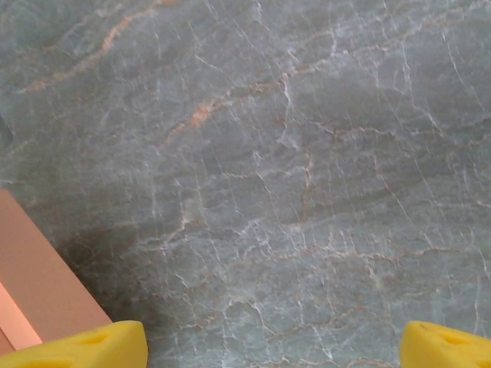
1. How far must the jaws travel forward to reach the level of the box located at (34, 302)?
~68 mm.
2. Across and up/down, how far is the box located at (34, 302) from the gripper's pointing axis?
119 mm to the left / 49 mm down.
